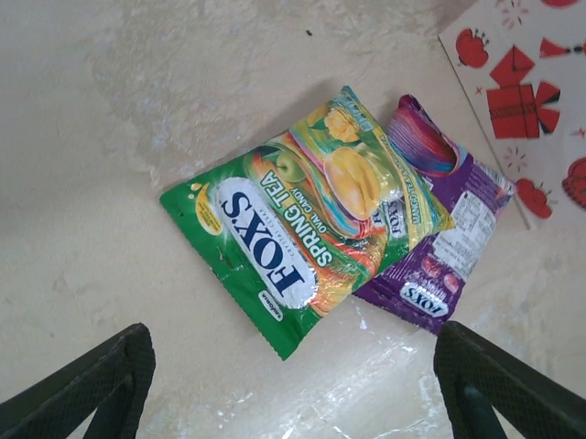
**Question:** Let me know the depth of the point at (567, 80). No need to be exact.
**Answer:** I'd say 261 millimeters.

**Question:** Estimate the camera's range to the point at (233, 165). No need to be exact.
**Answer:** 250 millimeters, roughly.

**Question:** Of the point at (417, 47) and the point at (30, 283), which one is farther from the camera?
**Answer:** The farther one is the point at (417, 47).

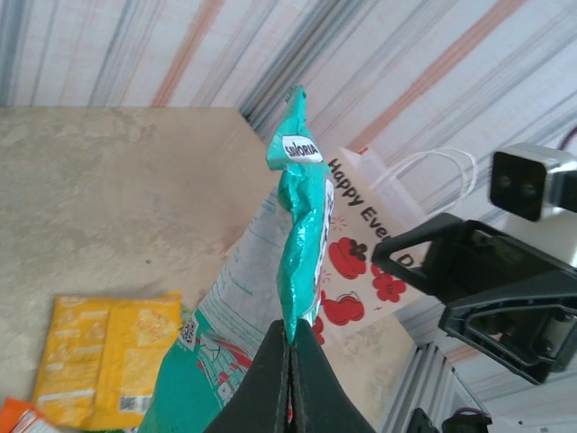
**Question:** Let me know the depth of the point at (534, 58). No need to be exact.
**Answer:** I'd say 612 millimeters.

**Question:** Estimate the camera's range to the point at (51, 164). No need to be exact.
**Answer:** 479 millimeters, roughly.

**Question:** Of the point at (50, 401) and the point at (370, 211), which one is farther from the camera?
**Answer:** The farther one is the point at (370, 211).

